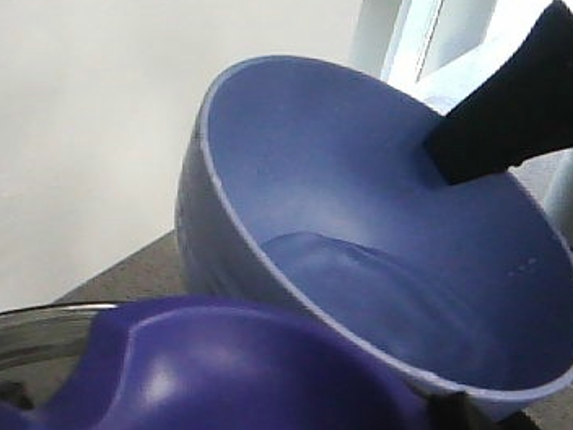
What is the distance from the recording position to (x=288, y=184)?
1.045 ft

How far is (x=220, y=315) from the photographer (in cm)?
11.6

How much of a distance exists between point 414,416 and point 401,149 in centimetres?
23.2

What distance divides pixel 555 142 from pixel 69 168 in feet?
0.981

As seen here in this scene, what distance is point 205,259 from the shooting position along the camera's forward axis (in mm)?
228

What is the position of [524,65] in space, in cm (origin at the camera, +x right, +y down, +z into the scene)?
(8.5, -5.3, 29.5)

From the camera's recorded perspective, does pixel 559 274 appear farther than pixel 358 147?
No

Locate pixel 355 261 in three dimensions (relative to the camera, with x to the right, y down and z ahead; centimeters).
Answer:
(2.8, 1.9, 32.4)

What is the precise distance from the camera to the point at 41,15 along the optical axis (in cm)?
41.5

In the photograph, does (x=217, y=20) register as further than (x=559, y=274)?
Yes

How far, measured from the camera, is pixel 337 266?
320 millimetres

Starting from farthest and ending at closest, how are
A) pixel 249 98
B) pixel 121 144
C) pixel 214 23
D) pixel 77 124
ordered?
pixel 214 23
pixel 121 144
pixel 77 124
pixel 249 98

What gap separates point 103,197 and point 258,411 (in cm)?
44.9

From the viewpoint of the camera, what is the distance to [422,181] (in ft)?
1.087

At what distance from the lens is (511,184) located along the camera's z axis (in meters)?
0.321

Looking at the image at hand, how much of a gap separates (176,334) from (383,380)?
2.9cm

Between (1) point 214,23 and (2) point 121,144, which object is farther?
(1) point 214,23

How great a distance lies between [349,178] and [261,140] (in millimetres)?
45

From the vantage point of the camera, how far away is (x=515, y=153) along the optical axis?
310mm

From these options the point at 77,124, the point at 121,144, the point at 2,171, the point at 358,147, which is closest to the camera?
the point at 358,147

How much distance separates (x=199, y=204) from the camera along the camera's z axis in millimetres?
228

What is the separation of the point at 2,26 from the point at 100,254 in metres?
0.211

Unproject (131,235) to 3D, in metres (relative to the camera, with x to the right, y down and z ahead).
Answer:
(-0.116, 0.015, 0.593)
